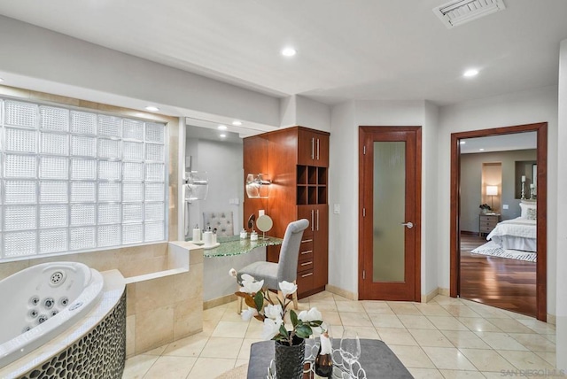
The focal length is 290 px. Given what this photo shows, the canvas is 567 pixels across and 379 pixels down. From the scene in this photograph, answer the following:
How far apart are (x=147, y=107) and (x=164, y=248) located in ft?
4.77

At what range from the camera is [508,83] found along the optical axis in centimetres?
304

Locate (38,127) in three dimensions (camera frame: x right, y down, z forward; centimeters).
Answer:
(-205, -51, 242)

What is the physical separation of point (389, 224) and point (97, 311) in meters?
3.11

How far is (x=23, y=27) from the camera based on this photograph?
1989mm

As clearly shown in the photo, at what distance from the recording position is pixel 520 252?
19.9 ft

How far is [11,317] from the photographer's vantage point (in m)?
2.00

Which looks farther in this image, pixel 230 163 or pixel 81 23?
pixel 230 163

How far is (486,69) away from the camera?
8.85ft

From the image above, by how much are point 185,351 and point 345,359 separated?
168cm

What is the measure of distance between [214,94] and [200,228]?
154 cm

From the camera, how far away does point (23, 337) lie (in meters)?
1.39

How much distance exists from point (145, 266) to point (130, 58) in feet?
6.46

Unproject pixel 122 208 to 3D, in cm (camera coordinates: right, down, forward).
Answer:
(-161, 19, 290)

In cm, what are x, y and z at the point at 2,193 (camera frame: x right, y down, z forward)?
(-219, 3, 225)

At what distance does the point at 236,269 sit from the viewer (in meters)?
3.58

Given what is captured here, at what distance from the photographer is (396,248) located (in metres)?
3.64

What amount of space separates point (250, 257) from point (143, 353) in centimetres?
162

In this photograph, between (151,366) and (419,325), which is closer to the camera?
(151,366)

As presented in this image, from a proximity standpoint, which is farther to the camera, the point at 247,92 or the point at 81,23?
the point at 247,92

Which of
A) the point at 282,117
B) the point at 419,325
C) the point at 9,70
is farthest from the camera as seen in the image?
the point at 282,117

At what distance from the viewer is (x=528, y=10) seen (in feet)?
5.93

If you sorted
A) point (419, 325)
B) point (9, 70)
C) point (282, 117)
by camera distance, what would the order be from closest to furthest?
point (9, 70), point (419, 325), point (282, 117)
